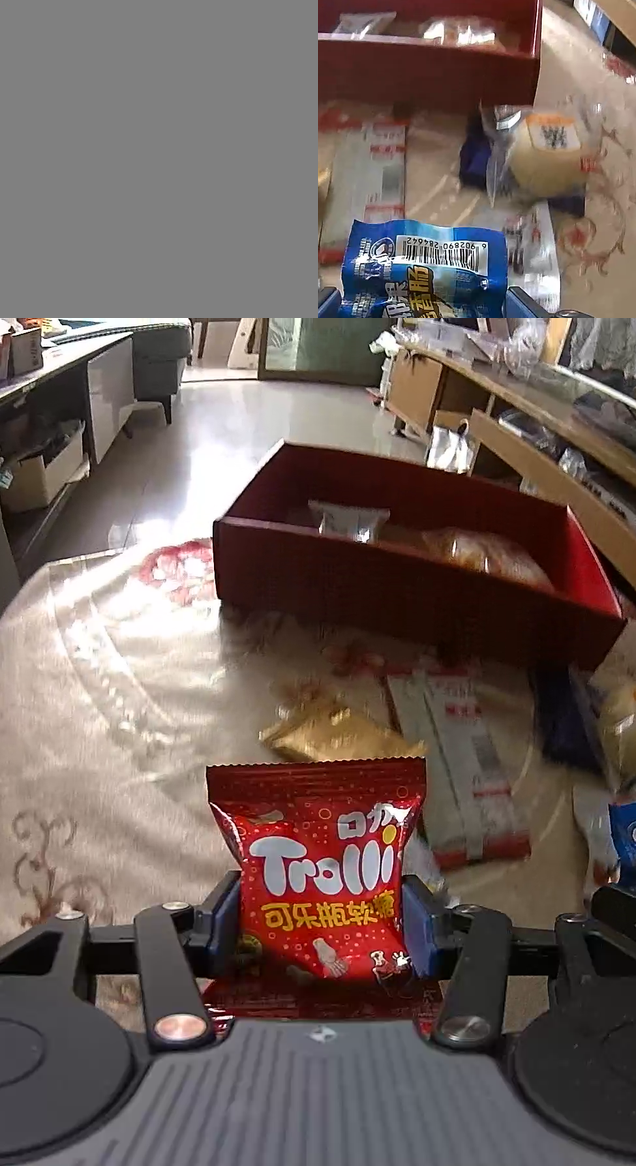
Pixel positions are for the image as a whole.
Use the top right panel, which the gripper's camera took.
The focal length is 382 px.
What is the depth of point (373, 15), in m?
0.412
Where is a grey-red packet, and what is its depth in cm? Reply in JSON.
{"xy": [370, 180], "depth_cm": 27.3}
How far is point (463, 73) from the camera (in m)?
0.287
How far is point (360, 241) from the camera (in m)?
0.139
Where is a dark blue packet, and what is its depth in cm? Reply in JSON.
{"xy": [472, 159], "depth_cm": 28.2}
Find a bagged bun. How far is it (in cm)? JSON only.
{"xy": [548, 150], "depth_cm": 23.0}
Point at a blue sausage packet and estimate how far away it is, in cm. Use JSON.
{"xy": [421, 313], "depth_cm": 12.5}
